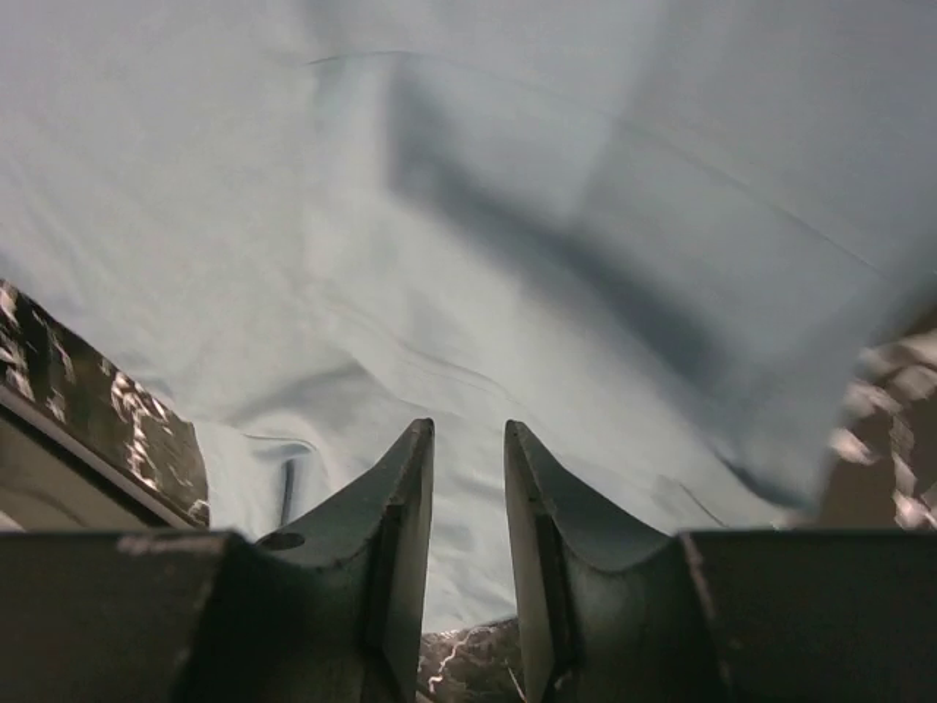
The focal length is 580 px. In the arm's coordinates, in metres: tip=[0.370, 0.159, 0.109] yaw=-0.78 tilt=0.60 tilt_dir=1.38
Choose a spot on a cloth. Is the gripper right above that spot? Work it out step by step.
Cloth: pixel (622, 226)
Going straight down, the gripper lands at: (556, 318)
Offset right in the image ~ 0.023 m
Offset up in the image ~ 0.039 m
Image right, in the arm's axes = (cos(yaw), sin(yaw)) = (cos(-0.78), sin(-0.78)) = (0.711, -0.703)
Image up, in the arm's axes = (-sin(yaw), cos(yaw)) = (0.703, 0.711)
Move = offset right * image right + offset up * image up = 0.023 * (0.711, -0.703) + 0.039 * (0.703, 0.711) = (0.044, 0.012) m
New position = tip + move = (0.370, 0.159) + (0.044, 0.012) = (0.414, 0.171) m
Distance to move = sqrt(0.044**2 + 0.012**2) = 0.046 m
Lined up (within 0.02 m)? 0.046 >= 0.02, so no
